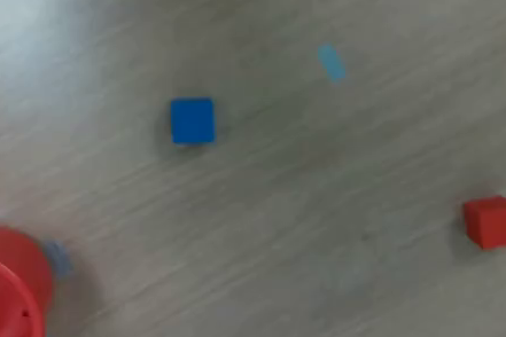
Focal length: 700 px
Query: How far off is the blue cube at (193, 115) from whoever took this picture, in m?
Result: The blue cube at (193, 115) appears at a camera distance of 0.42 metres.
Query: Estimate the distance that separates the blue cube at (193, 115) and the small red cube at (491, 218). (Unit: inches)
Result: The segment joining the blue cube at (193, 115) and the small red cube at (491, 218) has a length of 8 inches.
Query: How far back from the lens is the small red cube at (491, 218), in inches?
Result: The small red cube at (491, 218) appears at a camera distance of 18 inches.
